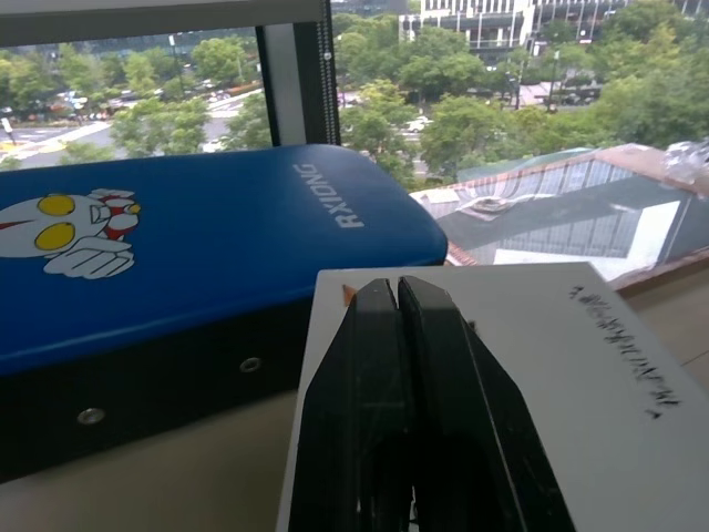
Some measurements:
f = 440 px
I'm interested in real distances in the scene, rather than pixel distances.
Any idea how far the spot at pixel (666, 472) is from the spot at pixel (435, 298)?
=> about 0.077m
Pick the nearer of the spot at pixel (133, 261) and the spot at pixel (319, 397).
=> the spot at pixel (319, 397)
Camera-to-spot at pixel (667, 470) range?
=> about 0.107m
Find the real distance, not the image one, between the spot at pixel (667, 470) and the spot at pixel (155, 278).
=> about 0.209m
How far back from the lens is the spot at pixel (435, 298)?
=> about 0.084m
Can you tell how far the spot at pixel (155, 278) is from the camera?
=> about 0.211m
How much farther into the scene does the spot at pixel (666, 472) lie than the spot at pixel (360, 364)?
=> about 0.039m
